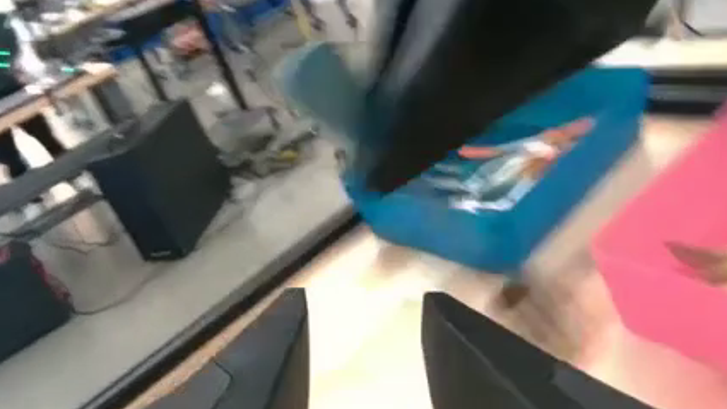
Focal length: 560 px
**Out of the point at (536, 363) and the point at (484, 165), which is closer in?**
the point at (536, 363)

**How far into the scene is the point at (236, 254), counting from the camera?**
2.39 metres

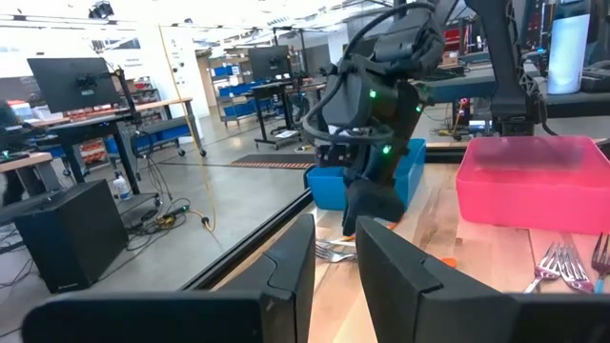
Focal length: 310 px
**Out of the point at (113, 318) and the point at (181, 45), which is closer in?**
the point at (113, 318)

**How far into the scene is the point at (211, 228), counting from the camera?**
2.61 metres

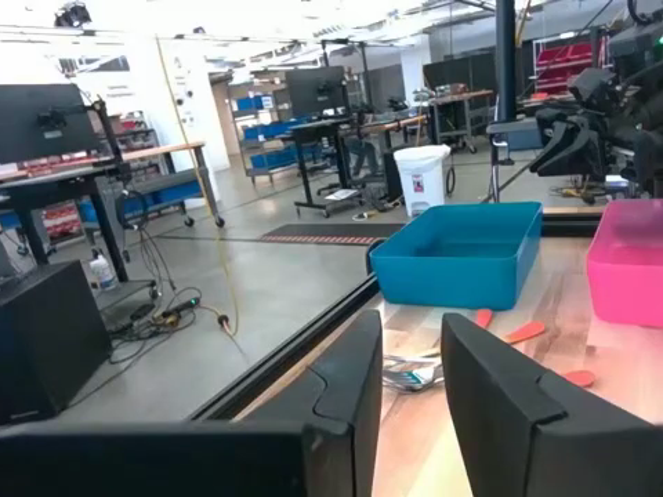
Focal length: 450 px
**Out of the point at (625, 282) and the point at (185, 181), which is closer in?**
the point at (625, 282)

**How far into the scene is the point at (377, 141), counting from the camera?**
5.29 metres

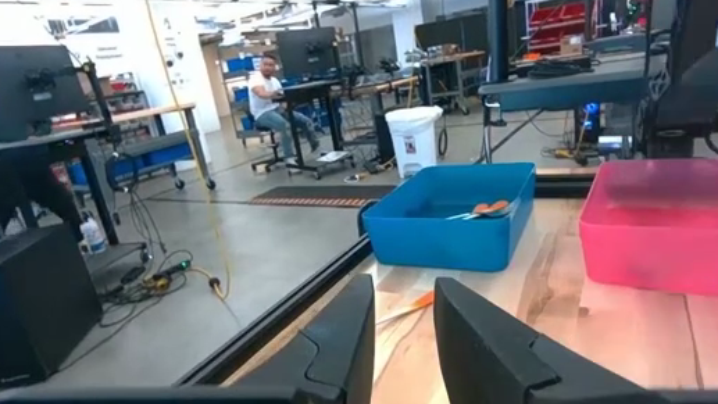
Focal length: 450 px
**Out of the point at (372, 311) and the point at (625, 103), which is closer in?**
the point at (372, 311)

**How far into the scene is the point at (292, 147), counting from the camera?**
5.17 metres

